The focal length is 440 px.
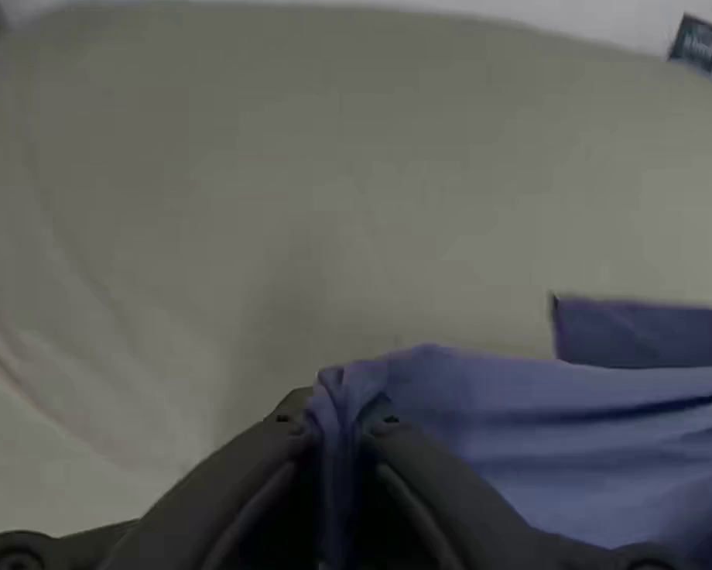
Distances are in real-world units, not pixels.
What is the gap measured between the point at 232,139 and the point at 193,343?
0.263m

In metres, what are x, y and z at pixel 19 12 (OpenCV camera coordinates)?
(-0.897, -0.680, 0.770)

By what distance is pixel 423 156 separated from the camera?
0.490 metres

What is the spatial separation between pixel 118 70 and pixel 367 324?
0.568 m

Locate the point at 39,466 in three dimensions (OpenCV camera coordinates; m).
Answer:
(-0.237, 0.150, 0.264)

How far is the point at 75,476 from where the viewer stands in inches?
10.52

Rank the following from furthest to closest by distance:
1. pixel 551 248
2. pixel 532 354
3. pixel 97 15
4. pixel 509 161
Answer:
pixel 97 15, pixel 509 161, pixel 551 248, pixel 532 354

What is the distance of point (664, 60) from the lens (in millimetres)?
833

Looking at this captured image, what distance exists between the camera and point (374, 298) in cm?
37.7

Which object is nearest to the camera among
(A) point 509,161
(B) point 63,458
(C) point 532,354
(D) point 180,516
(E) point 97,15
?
(D) point 180,516

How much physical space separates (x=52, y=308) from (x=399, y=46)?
2.139 feet

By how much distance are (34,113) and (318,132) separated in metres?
0.431

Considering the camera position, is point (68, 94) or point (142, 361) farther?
point (68, 94)

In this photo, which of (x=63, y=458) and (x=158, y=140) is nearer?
(x=63, y=458)

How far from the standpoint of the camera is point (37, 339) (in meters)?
0.320

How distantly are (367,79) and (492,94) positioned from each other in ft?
0.630

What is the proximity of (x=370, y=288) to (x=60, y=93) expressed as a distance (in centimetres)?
56.5

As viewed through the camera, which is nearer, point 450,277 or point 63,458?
point 63,458

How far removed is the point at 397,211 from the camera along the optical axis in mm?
436

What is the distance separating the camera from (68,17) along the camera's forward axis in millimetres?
702

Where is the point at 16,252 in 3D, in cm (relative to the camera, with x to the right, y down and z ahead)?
(-34.8, -1.9, 36.4)

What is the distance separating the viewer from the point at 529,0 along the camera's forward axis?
0.800 meters

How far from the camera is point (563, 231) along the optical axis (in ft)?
1.444
